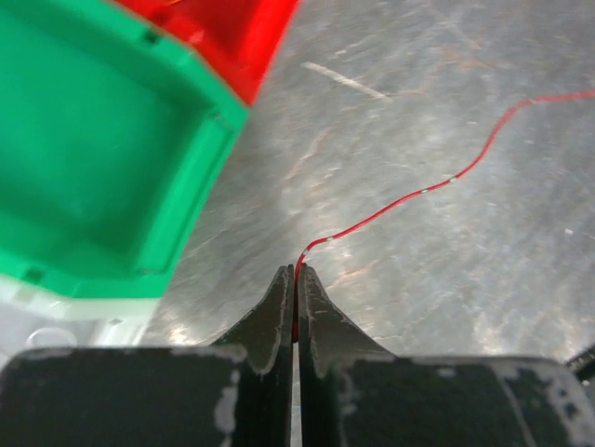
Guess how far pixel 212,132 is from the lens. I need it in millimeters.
approx. 218 millimeters
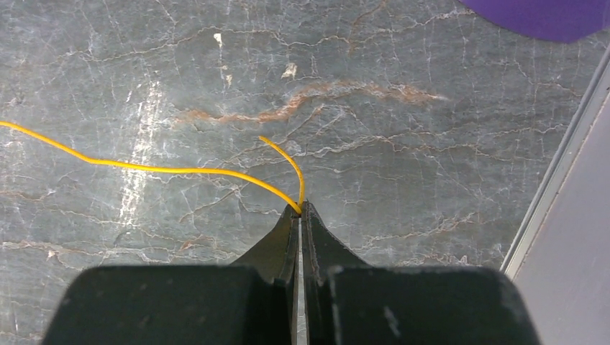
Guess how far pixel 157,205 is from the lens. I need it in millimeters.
approx. 209 millimeters
